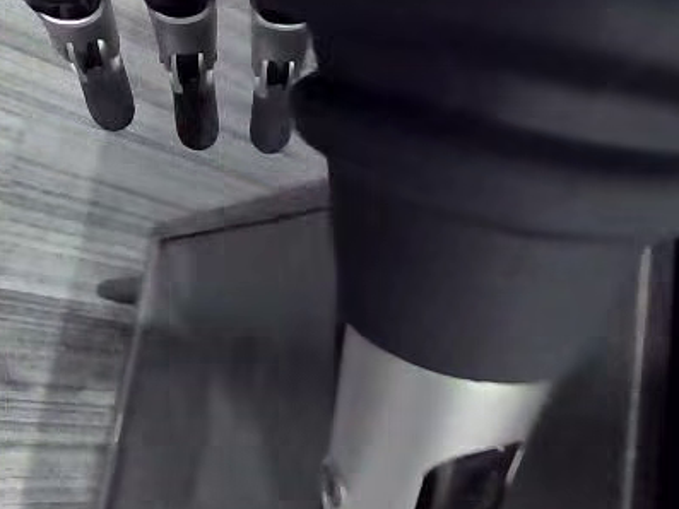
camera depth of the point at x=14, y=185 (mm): 532
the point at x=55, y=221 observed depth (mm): 557
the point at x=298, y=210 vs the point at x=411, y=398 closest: point at x=411, y=398
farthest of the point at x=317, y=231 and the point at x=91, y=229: point at x=91, y=229
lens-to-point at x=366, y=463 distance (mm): 83
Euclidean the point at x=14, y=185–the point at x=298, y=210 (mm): 444
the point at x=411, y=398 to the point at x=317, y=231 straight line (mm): 155
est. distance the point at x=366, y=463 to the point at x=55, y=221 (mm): 575
